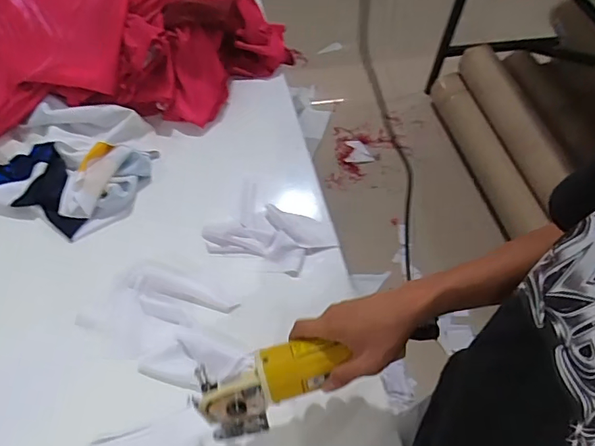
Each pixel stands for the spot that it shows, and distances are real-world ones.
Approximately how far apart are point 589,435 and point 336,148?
173.6 centimetres

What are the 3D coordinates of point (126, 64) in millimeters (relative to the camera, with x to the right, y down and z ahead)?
(-306, -283, 810)

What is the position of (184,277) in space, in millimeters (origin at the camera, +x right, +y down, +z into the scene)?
(-171, 84, 680)

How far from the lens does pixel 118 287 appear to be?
2.167ft

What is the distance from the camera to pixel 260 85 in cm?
94.8

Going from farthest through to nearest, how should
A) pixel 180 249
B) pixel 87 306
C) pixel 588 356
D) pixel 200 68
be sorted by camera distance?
pixel 200 68 > pixel 180 249 > pixel 87 306 > pixel 588 356

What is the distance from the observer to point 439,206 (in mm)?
2062

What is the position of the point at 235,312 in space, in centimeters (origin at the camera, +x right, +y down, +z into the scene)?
(-9.0, 13.0, 65.6)

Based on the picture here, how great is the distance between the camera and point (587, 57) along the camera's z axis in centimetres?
223.9

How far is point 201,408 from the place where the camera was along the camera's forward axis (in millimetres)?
492

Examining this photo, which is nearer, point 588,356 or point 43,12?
point 588,356

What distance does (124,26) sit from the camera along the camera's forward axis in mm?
806

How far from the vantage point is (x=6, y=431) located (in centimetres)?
55.0

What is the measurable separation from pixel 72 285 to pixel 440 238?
1.681 meters

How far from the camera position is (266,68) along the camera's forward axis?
95.5 centimetres

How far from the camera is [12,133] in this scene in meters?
0.789

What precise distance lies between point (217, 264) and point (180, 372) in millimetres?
174

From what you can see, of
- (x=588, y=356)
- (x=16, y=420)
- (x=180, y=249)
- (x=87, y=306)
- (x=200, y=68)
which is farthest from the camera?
(x=200, y=68)

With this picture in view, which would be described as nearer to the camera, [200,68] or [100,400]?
[100,400]

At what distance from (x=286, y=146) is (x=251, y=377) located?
0.514 m

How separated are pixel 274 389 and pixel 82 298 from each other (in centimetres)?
33.4

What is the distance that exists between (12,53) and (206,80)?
0.332 meters

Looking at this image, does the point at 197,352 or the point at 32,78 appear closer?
the point at 197,352
